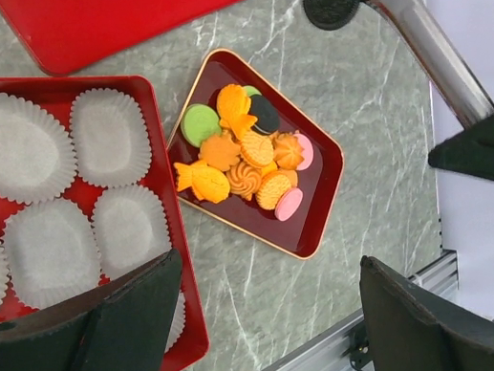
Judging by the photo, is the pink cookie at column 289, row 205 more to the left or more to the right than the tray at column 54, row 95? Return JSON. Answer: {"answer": "right"}
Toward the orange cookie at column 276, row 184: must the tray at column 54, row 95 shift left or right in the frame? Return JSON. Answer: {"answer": "right"}
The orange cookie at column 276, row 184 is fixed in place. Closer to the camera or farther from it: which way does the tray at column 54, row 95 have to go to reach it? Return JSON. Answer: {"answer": "farther"}
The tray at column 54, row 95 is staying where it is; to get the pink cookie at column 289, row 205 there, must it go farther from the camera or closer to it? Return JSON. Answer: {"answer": "closer"}
